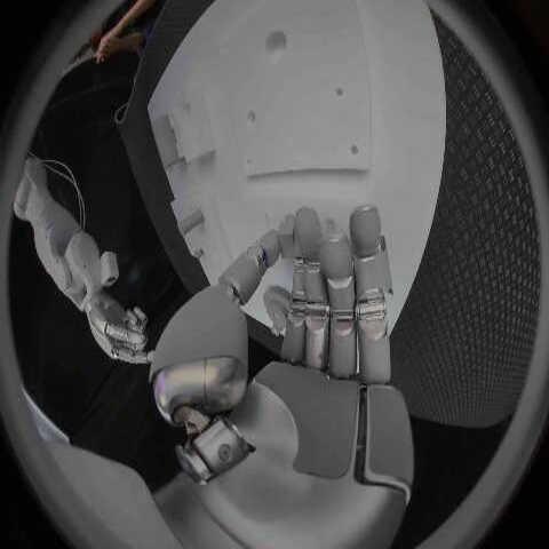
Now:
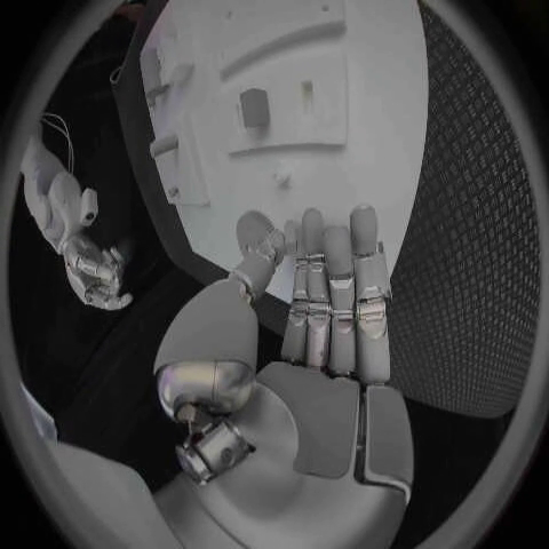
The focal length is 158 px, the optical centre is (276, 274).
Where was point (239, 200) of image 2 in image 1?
[266, 276]
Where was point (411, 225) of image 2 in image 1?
[404, 314]
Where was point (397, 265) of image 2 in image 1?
[393, 335]
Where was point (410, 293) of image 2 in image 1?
[402, 351]
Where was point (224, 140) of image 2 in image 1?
[253, 232]
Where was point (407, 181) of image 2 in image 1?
[404, 289]
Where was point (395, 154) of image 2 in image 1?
[396, 272]
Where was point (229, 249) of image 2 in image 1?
[254, 303]
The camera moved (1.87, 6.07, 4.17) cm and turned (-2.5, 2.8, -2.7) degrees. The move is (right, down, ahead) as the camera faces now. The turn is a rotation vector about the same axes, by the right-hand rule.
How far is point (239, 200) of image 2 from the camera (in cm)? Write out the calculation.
In image 1: (266, 276)
Lens distortion: too large to triangulate
Depth ≈ 17.3 cm
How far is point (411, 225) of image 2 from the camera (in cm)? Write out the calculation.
In image 1: (404, 314)
Lens distortion: too large to triangulate
Depth ≈ 8.9 cm
